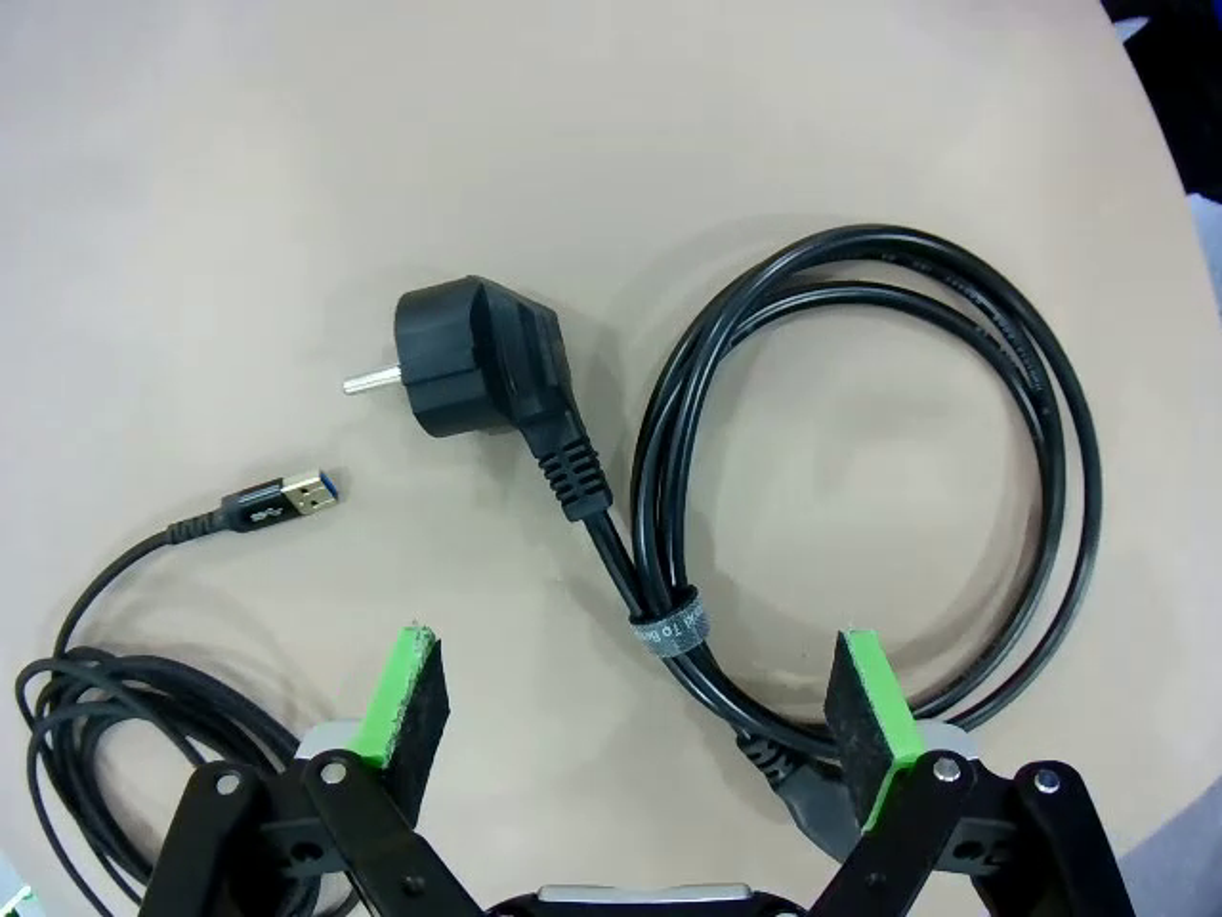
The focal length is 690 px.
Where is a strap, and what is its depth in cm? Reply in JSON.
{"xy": [669, 625], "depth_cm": 16.6}
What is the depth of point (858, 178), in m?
0.176
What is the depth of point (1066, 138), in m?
0.174
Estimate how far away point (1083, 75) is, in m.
0.171
